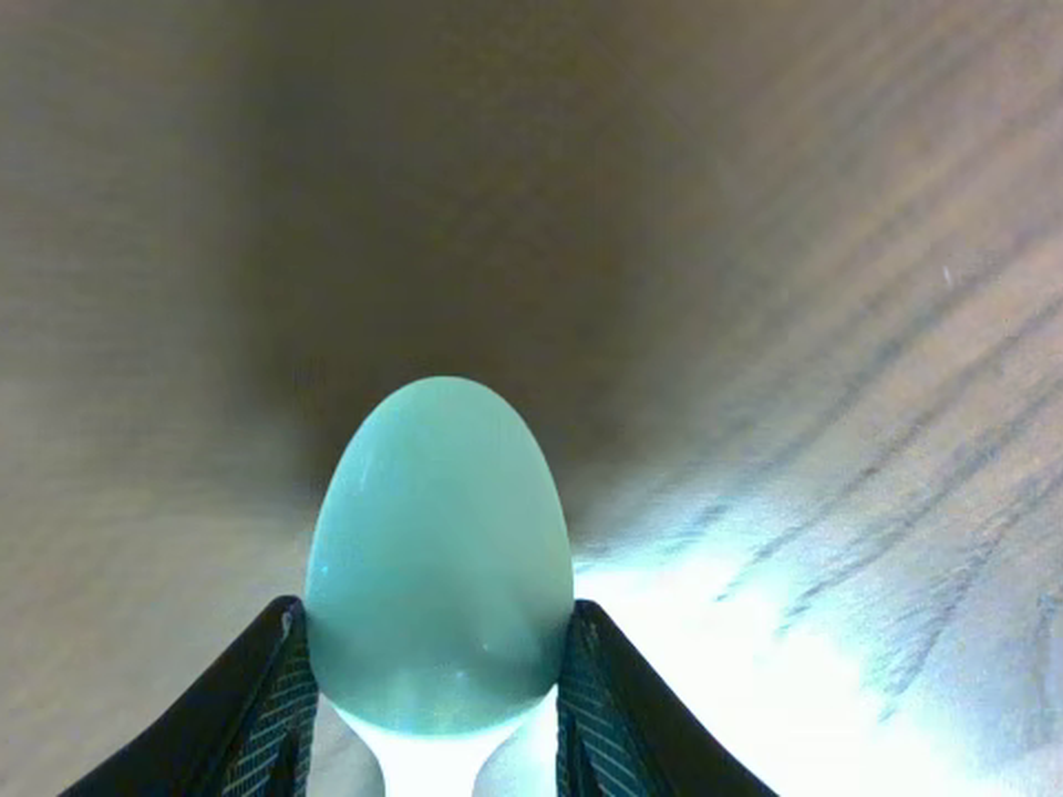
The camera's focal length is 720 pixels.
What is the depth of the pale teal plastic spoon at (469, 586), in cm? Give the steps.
Physical size ≈ 3.3 cm
Edges: (306, 586), (570, 586)
Apparent size = 570 − 306 = 264 px
Distance = focal length × physical size ÷ apparent size = 720 × 3.3 ÷ 264 = 9.0 cm
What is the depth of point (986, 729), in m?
0.11
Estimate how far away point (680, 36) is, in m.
0.09
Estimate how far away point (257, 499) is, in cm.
11.7
